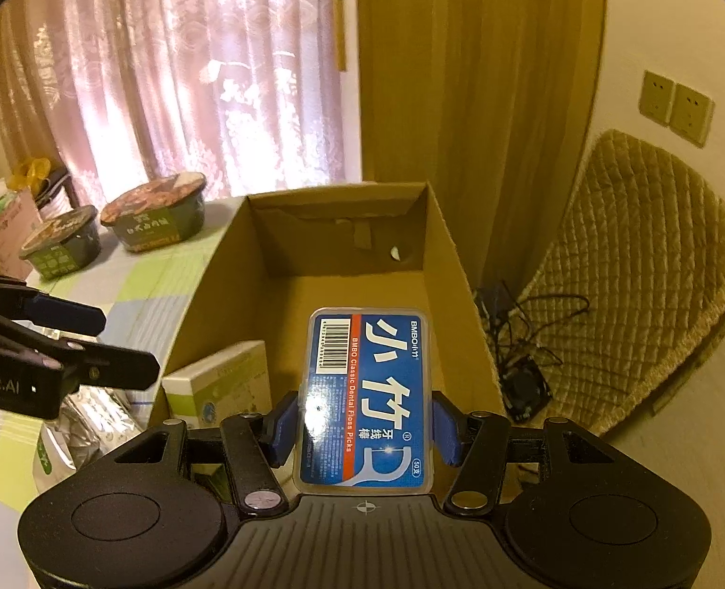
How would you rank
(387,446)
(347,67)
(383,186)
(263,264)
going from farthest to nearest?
(347,67), (263,264), (383,186), (387,446)

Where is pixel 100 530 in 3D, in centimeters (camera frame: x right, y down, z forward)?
(-4.3, 3.8, 3.5)

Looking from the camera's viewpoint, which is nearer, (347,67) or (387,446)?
(387,446)

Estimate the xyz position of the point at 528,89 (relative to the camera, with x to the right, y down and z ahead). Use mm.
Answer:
(325, -410, 552)

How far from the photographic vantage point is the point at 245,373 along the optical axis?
0.882 feet

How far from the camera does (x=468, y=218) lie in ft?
2.48

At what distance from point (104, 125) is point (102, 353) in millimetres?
1648

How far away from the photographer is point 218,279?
1.000 feet

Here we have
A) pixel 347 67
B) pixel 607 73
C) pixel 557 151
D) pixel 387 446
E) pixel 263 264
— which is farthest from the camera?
pixel 347 67

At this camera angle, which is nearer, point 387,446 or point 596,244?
point 387,446

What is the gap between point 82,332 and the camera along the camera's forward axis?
170 millimetres

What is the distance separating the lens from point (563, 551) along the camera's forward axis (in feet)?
0.12

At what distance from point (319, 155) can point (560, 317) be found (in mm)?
1193

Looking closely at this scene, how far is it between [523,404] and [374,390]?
0.63 meters

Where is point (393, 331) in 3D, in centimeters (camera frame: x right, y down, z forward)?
(1.2, 1.5, 13.8)

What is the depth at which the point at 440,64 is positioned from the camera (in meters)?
0.52

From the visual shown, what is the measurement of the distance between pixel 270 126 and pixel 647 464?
1678 millimetres

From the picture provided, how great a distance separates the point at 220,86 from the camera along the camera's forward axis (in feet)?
3.92

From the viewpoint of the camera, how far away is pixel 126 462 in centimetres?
6.0

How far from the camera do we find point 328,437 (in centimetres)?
11.6

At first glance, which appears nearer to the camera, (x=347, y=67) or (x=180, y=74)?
(x=347, y=67)

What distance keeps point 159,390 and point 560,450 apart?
22.1 centimetres
